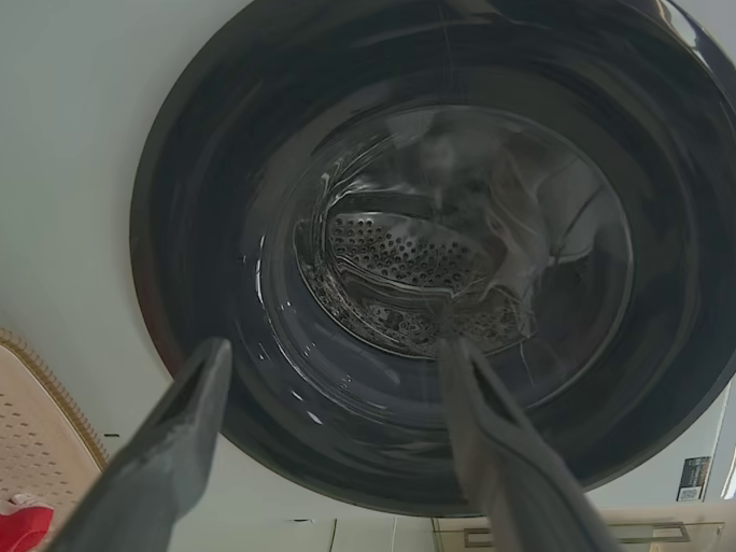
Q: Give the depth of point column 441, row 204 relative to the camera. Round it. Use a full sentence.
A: The z-distance from the camera to point column 441, row 204 is 0.45 meters.
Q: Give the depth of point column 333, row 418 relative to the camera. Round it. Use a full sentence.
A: The z-distance from the camera to point column 333, row 418 is 0.51 meters.
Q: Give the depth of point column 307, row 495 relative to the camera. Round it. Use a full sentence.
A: The z-distance from the camera to point column 307, row 495 is 0.55 meters.
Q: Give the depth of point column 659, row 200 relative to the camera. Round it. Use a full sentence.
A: The z-distance from the camera to point column 659, row 200 is 0.38 meters.
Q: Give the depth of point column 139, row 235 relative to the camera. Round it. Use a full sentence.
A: The z-distance from the camera to point column 139, row 235 is 0.41 meters.
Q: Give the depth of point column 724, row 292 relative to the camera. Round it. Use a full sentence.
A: The z-distance from the camera to point column 724, row 292 is 0.38 meters.
